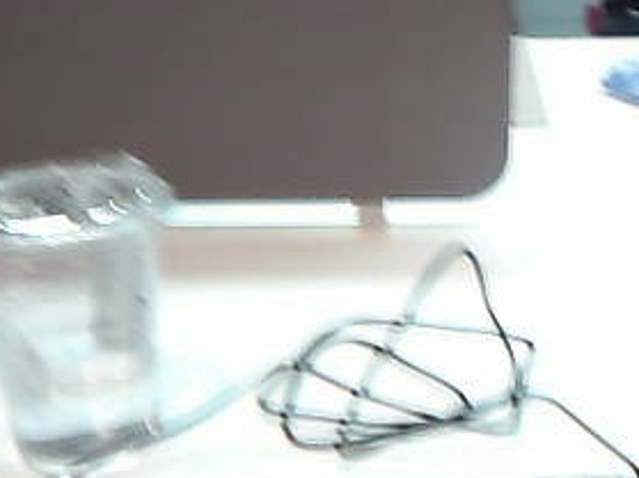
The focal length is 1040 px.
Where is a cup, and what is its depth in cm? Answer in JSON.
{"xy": [49, 239], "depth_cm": 42.3}
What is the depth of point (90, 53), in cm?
71.1
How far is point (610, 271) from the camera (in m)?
0.68
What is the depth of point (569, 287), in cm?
65.9
